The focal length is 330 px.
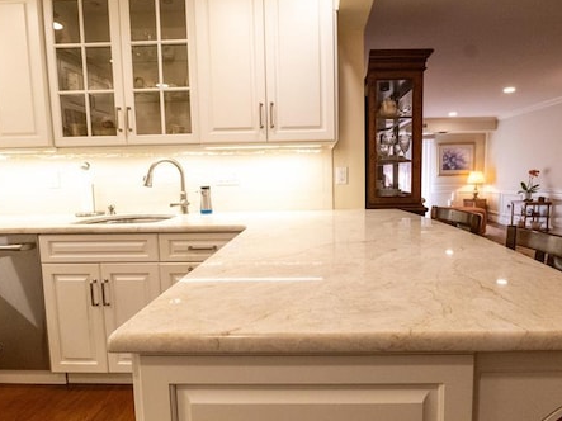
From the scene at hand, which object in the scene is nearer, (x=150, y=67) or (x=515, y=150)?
(x=150, y=67)

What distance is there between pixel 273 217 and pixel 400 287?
1.24 meters

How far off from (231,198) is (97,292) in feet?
3.02

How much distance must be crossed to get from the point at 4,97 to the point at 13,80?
111 mm

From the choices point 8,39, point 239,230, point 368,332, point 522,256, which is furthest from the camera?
point 8,39

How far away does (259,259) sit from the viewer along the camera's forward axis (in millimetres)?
953

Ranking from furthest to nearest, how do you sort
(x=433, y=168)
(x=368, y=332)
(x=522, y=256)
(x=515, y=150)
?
(x=433, y=168)
(x=515, y=150)
(x=522, y=256)
(x=368, y=332)

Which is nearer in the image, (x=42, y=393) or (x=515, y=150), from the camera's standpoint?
(x=42, y=393)

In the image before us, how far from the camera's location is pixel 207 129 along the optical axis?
1.97 metres

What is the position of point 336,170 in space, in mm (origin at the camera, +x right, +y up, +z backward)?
(388, 271, -2211)

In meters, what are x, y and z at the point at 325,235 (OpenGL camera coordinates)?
(0.18, -0.09, -1.28)

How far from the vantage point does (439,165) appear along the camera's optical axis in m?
7.46

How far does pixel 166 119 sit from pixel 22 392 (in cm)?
170

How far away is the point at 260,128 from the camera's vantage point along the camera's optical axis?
1946mm

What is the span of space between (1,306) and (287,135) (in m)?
1.78

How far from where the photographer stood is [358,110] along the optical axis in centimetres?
218

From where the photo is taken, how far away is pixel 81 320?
187 cm

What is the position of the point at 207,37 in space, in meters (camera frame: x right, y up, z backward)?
(-0.41, 0.99, -1.93)

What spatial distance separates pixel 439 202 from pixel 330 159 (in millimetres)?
6480

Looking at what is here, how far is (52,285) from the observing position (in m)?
1.86

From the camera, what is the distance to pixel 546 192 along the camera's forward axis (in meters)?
5.40

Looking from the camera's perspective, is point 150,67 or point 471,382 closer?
point 471,382

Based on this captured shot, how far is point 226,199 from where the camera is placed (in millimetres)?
2287
